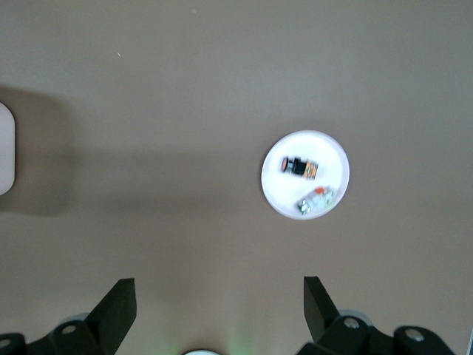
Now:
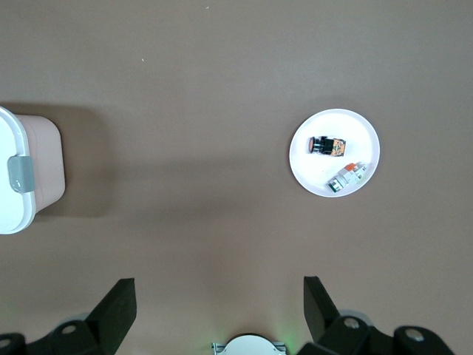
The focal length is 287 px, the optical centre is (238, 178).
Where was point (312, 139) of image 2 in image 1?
[286, 159]
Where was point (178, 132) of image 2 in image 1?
[149, 135]
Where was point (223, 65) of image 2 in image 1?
[204, 72]
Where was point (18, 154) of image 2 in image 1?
out of view
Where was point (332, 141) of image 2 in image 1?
[305, 163]
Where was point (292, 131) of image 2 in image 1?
[267, 147]
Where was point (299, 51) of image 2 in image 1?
[283, 69]
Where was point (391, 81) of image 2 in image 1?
[366, 112]
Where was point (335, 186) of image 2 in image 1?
[303, 207]
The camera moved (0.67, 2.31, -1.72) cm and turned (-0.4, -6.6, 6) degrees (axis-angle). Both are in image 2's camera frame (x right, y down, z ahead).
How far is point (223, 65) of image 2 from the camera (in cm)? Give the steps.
Same point in image 1: (204, 72)
Lens distortion: small
With the camera's turn undone = (204, 72) rotated by (0.4, 6.6, -6) degrees = (226, 73)
Shift in y = 73 − 65 = 8 px, too small to triangulate
Estimated depth ≈ 58.8 cm
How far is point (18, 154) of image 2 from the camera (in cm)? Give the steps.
Same point in image 1: out of view, so can't triangulate
Estimated depth ≈ 49.9 cm
